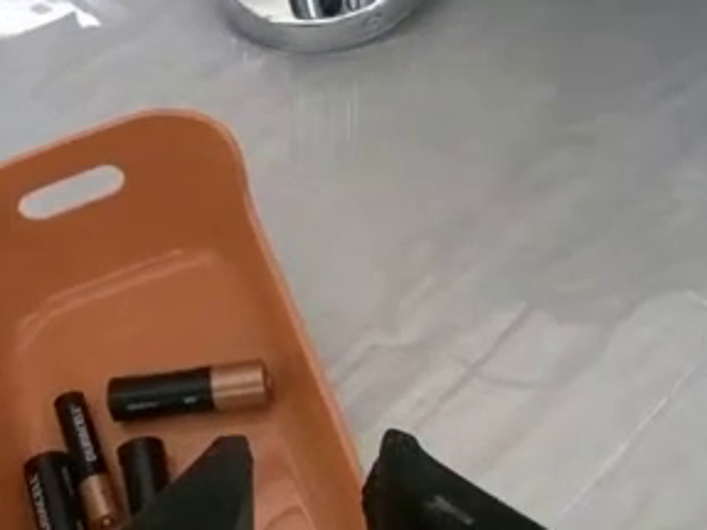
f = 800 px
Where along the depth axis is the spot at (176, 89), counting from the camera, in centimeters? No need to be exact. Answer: 32 cm
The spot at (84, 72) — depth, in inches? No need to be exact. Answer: 13 in
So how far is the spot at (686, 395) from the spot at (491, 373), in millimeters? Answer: 52 mm
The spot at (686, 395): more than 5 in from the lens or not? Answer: yep
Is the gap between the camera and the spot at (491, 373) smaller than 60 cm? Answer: yep
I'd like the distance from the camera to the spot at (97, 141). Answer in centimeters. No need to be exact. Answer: 23 cm
